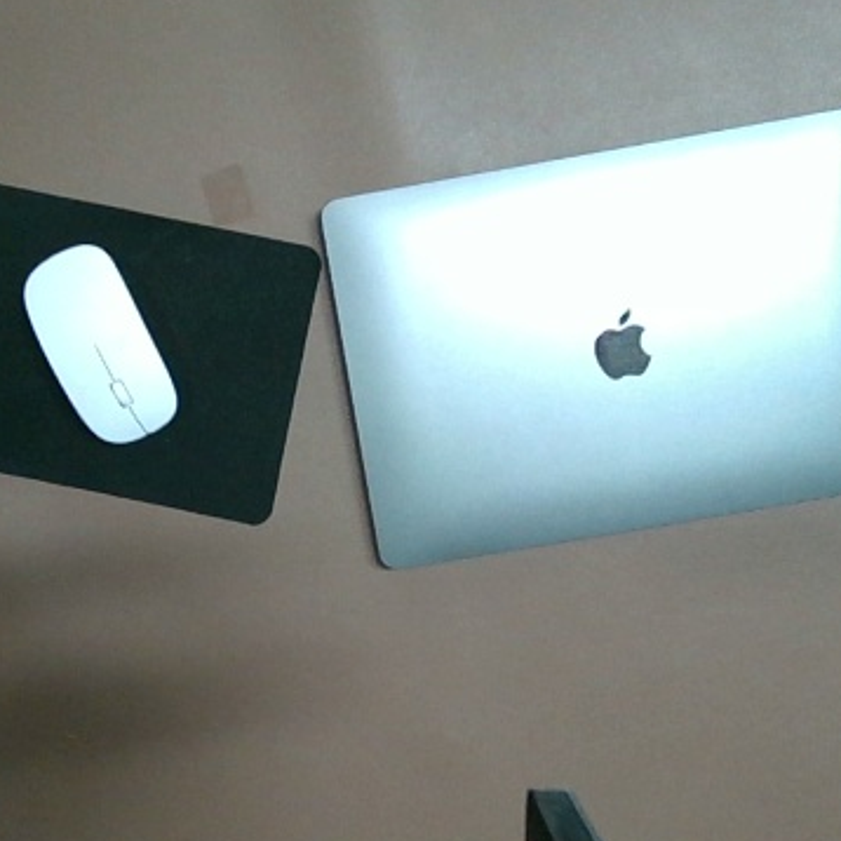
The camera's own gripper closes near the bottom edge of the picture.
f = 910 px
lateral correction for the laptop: Right: 185 millimetres
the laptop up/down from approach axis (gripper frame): Up: 106 millimetres
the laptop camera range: 508 millimetres
